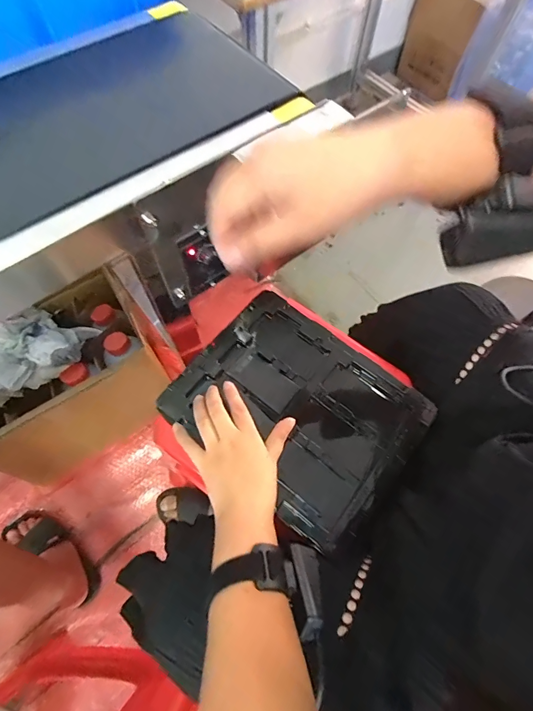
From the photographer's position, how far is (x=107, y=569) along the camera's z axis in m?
0.85

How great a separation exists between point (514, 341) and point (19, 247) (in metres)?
0.53

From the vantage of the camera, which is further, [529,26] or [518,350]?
[529,26]

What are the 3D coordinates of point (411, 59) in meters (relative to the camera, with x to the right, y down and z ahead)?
(0.608, -1.241, 1.551)

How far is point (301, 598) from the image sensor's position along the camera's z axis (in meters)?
0.31

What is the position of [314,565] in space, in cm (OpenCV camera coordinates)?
(4.5, 19.4, 34.3)

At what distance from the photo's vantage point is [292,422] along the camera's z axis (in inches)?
16.70

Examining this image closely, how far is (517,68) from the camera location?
1.24 m

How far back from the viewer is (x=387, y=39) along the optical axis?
59.19 inches

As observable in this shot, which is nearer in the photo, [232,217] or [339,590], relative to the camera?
[232,217]

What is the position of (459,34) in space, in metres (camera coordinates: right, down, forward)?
(0.750, -1.245, 1.436)

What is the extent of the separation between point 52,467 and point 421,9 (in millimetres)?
1985

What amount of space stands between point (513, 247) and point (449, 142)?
0.235 feet

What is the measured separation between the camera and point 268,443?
1.316 feet

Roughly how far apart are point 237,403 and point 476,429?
0.28m

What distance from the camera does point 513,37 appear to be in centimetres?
122.0

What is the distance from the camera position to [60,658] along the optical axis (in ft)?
2.21

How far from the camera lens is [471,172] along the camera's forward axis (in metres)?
0.21

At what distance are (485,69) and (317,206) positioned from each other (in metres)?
1.60

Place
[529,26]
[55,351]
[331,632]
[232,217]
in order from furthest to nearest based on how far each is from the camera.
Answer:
[529,26] > [55,351] > [331,632] > [232,217]

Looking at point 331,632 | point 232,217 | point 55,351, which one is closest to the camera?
point 232,217

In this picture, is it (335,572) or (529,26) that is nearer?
(335,572)

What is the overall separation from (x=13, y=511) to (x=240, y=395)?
76.5 centimetres
